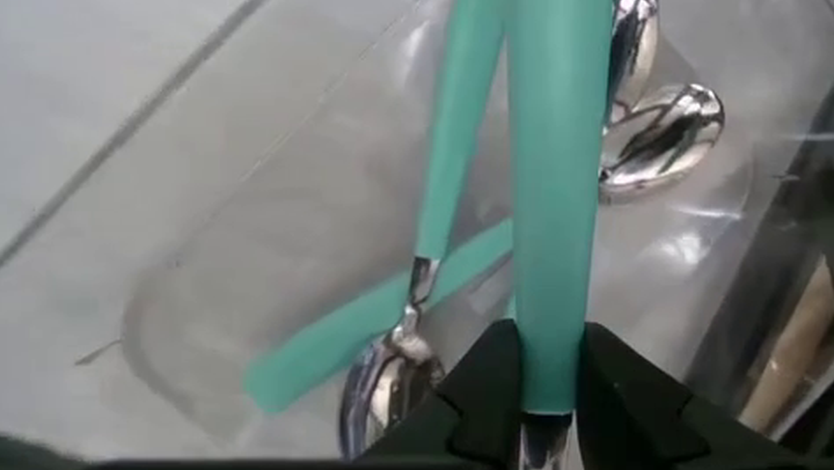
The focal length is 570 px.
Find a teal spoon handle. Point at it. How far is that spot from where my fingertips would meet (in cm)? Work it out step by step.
Where the fingertips would meet: pixel (545, 348), depth: about 10.9 cm
Teal spoon handle: pixel (475, 27), depth: about 19.9 cm
Forward = object depth - fingertip depth = 19.9 - 10.9 = 9.0 cm
Right of the fingertips: about -1.6 cm
Down from the fingertips: about -9.7 cm
Straight-line distance = sqrt(forward^2 + right^2 + down^2) = sqrt(9.0^2 + (-1.6)^2 + (-9.7)^2) = 13.3 cm
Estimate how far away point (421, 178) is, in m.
0.213
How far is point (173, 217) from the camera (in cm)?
20.1
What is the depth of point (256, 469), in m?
0.036
